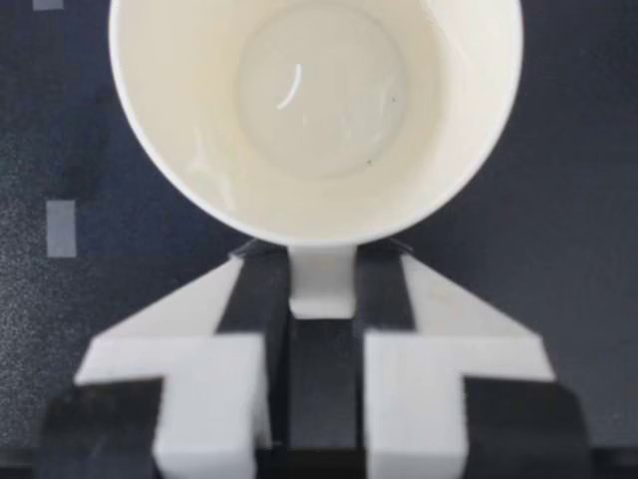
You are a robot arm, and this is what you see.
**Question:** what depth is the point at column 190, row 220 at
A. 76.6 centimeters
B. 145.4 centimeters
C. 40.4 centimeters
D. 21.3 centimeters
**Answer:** D. 21.3 centimeters

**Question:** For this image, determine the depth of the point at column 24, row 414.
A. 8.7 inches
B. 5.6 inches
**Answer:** A. 8.7 inches

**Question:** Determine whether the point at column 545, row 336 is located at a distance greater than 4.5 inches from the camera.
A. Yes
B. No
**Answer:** A. Yes

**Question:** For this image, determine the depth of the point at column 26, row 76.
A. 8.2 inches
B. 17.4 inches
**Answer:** A. 8.2 inches

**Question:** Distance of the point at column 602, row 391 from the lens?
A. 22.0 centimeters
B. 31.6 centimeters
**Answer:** A. 22.0 centimeters

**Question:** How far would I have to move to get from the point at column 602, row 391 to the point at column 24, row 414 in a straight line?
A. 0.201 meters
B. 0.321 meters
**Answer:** A. 0.201 meters

